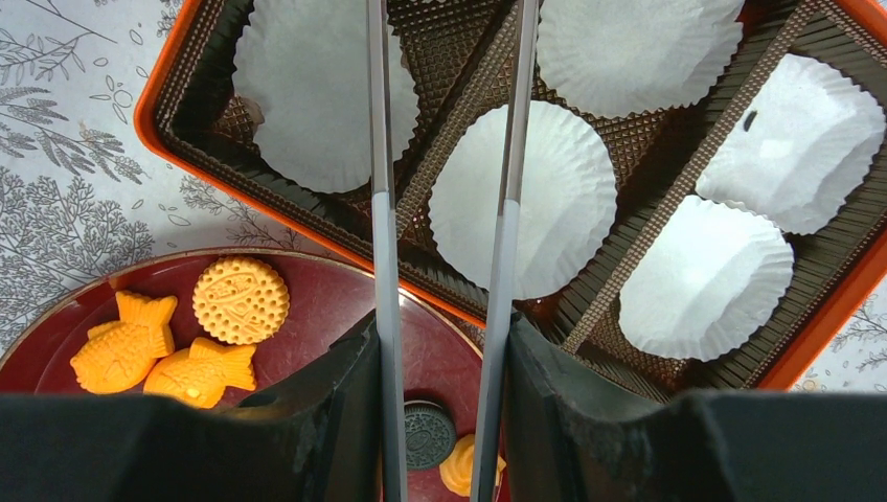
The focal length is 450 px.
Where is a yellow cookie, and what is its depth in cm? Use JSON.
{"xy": [242, 297], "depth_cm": 23.3}
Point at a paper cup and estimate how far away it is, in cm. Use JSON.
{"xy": [703, 290], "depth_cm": 26.3}
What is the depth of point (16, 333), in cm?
24.1
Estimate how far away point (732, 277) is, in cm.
25.6
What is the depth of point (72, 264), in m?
0.234
